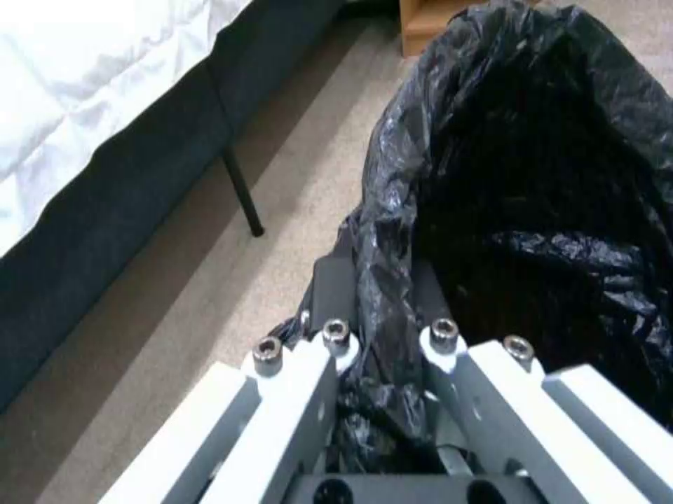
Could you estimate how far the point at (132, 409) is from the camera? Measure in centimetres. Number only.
59.3
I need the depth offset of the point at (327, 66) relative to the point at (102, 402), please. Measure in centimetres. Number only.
60.8
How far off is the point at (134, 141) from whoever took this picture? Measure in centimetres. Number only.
46.9
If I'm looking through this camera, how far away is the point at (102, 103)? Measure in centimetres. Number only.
39.7
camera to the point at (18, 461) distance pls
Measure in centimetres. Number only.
58.3
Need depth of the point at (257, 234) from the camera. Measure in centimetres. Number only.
78.3
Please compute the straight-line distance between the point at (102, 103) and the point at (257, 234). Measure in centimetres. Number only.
40.9
